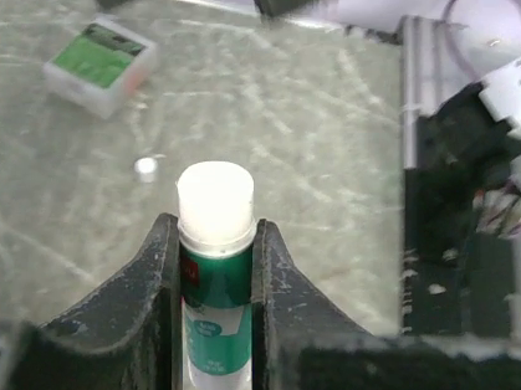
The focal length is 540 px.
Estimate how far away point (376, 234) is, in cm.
58.6
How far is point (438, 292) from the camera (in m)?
0.555
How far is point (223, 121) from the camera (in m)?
0.646
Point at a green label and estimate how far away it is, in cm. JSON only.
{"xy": [97, 56], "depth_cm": 62.0}
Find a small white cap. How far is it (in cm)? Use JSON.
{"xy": [146, 168], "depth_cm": 58.3}
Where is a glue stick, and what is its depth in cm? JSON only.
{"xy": [215, 184], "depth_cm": 12.4}
